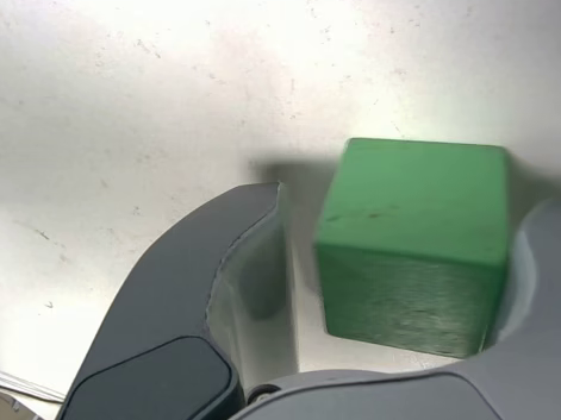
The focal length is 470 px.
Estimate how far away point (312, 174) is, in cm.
14.1
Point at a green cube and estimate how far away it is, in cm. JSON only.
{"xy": [417, 243], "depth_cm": 9.5}
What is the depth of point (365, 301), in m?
0.106
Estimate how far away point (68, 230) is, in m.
0.205
